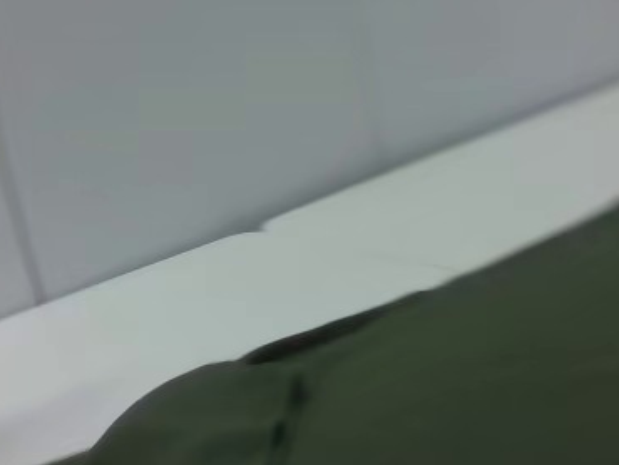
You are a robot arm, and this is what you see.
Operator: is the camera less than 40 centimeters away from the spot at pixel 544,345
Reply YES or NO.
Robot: NO
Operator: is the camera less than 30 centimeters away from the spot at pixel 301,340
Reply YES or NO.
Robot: NO
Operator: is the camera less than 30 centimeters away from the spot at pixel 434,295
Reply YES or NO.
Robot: NO
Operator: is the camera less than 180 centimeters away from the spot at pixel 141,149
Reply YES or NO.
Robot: YES
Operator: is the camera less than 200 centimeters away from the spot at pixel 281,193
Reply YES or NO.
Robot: YES
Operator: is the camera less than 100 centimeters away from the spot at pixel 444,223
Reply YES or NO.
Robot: YES
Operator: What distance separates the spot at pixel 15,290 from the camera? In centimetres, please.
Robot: The depth is 86 centimeters.
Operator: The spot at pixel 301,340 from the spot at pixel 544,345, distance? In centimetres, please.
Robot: Around 15 centimeters.
